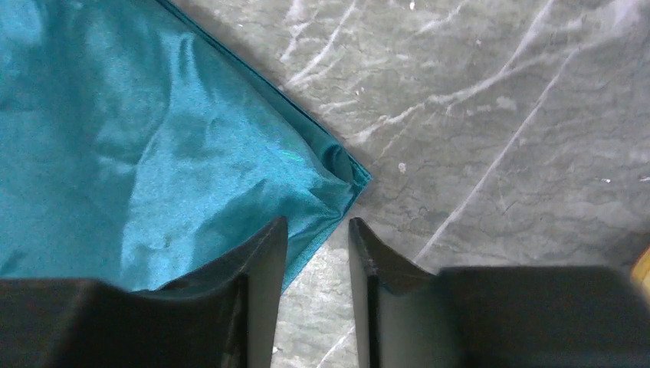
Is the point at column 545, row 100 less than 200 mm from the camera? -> yep
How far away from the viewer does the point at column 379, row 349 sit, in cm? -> 7.0 cm
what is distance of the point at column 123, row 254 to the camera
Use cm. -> 20.5 cm
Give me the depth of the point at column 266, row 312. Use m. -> 0.107 m
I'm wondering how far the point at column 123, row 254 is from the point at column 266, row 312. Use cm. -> 14.6 cm
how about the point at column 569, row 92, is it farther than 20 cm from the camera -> nope
